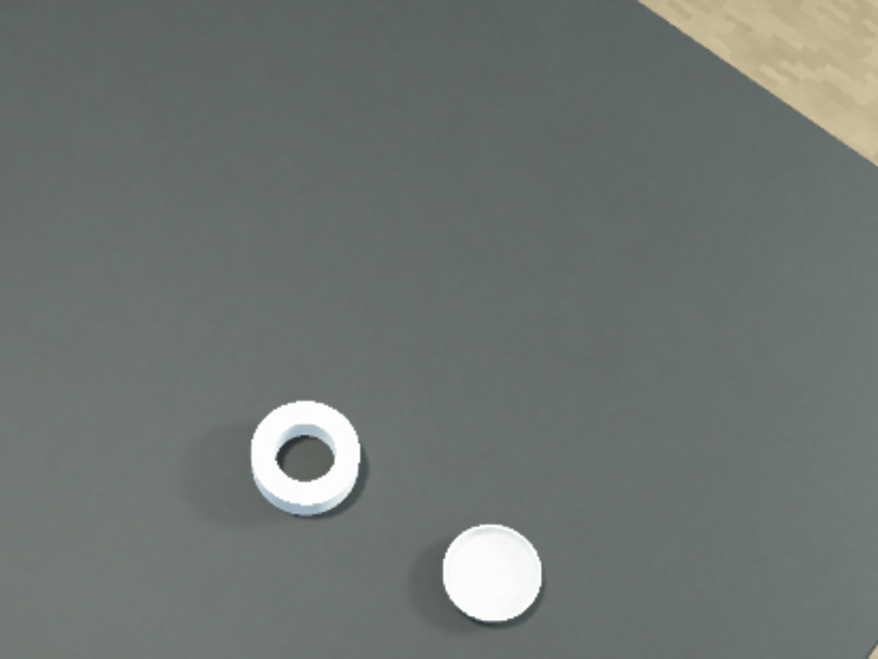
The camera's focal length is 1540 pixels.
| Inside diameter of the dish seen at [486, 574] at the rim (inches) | 2 |
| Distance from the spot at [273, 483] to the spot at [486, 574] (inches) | 5 |
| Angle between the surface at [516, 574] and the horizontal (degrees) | 0 |
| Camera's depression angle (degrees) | 66 |
